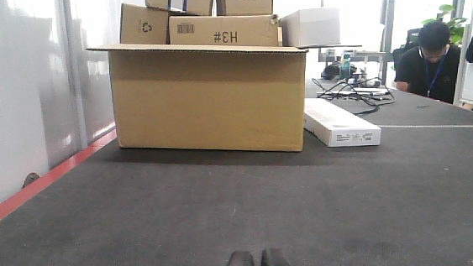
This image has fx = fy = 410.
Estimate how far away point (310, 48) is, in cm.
86.3
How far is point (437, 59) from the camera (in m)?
2.63
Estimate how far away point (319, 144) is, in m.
1.07
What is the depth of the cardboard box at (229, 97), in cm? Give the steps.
Physical span: about 43.5 cm
Edges: (112, 95), (303, 99)
Span in the image = sqrt((303 - 112)^2 + (99 - 95)^2) = 191 px
Distance = focal length * physical span / span in the image = 410 * 43.5 / 191 = 93.4 cm
